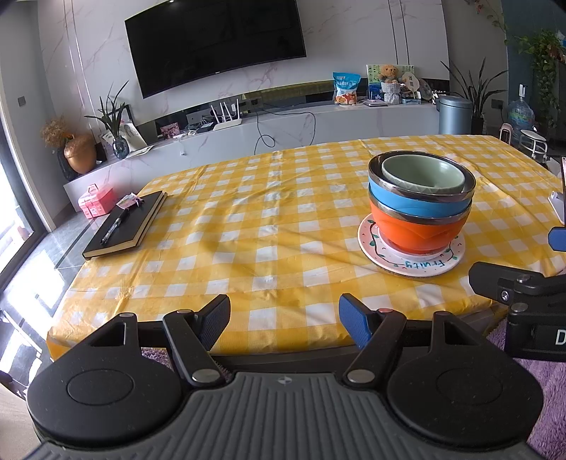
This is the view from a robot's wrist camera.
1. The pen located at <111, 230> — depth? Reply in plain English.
The camera sees the pen located at <111, 230> at a depth of 44.2 centimeters.
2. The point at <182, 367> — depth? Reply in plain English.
The camera sees the point at <182, 367> at a depth of 6.3 centimeters.
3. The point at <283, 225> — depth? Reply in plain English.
The camera sees the point at <283, 225> at a depth of 40.7 centimeters.
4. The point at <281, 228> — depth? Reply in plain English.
The camera sees the point at <281, 228> at a depth of 40.3 centimeters.
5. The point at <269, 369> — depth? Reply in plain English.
The camera sees the point at <269, 369> at a depth of 25.0 centimeters.
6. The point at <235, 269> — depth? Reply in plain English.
The camera sees the point at <235, 269> at a depth of 34.2 centimeters.
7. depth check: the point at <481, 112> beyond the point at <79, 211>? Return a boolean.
False
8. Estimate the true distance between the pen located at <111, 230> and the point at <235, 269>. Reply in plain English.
The pen located at <111, 230> and the point at <235, 269> sit about 30.0 centimeters from each other.
